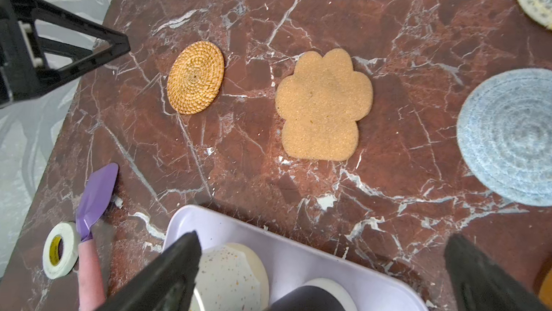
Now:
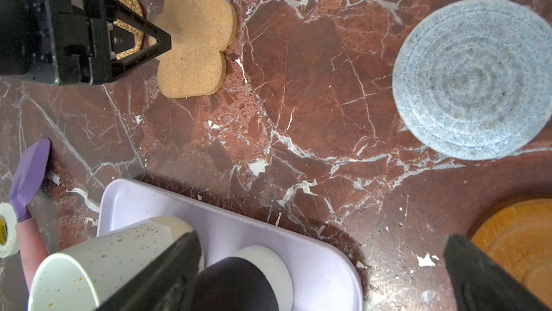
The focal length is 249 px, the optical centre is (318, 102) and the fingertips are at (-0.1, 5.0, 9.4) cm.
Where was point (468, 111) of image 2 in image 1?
[529, 162]
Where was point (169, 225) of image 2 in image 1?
[243, 251]
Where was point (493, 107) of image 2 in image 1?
out of view
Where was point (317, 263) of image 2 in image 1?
[386, 299]
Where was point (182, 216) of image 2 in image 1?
[248, 245]
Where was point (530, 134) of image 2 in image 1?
out of view
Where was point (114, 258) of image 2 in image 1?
[211, 275]
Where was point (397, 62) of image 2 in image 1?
[461, 116]
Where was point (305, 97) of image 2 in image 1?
[373, 141]
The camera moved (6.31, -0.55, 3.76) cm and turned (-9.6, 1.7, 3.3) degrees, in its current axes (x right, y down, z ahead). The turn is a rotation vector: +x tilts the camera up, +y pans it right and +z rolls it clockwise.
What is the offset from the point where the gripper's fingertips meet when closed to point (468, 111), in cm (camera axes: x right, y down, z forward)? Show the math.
In image 1: (529, 162)
Lens distortion: small
Corrected for the turn = (529, 162) rotated by (9.6, -1.7, -3.3) degrees = (514, 107)
Parallax in x = 514 − 468 = 46 px
Pixels from centre = 514 − 318 = 196 px
Depth = (focal length × move right − pixels from centre × move ahead) ÷ parallax = (249 × 6.31 − 196 × 3.76) ÷ 46 = (1571.19 − 736.96) ÷ 46 = 834.23 ÷ 46 = 18.1 cm
Right of the camera = (x − centre x) × depth ÷ focal length = (468 − 318) × 18.1 ÷ 249 = 10.9 cm
Down from the camera = (y − centre y) × depth ÷ focal length = (111 − 102) × 18.1 ÷ 249 = 0.7 cm
Offset = (right, down, depth) − fingertips = (10.9, 0.7, 18.1) − (-0.1, 5.0, 9.4) = (11.0, -4.3, 8.7) cm
Would closing now pinch that exact spot? no
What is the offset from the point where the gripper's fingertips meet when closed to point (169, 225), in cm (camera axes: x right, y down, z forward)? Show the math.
In image 1: (243, 251)
Lens distortion: small
Corrected for the turn = (243, 251) rotated by (9.6, -1.7, -3.3) degrees = (248, 204)
Parallax in x = 248 − 169 = 79 px
Pixels from centre = 248 − 318 = -70 px
Depth = (focal length × move right − pixels from centre × move ahead) ÷ parallax = (249 × 6.31 − (-70) × 3.76) ÷ 79 = (1571.19 − (-263.2)) ÷ 79 = 1834.39 ÷ 79 = 23.2 cm
Right of the camera ≈ -13.9 cm
Down from the camera ≈ 10.7 cm
Offset = (right, down, depth) − fingertips = (-13.9, 10.7, 23.2) − (-0.1, 5.0, 9.4) = (-13.8, 5.7, 13.8) cm
Would closing now pinch that exact spot? no
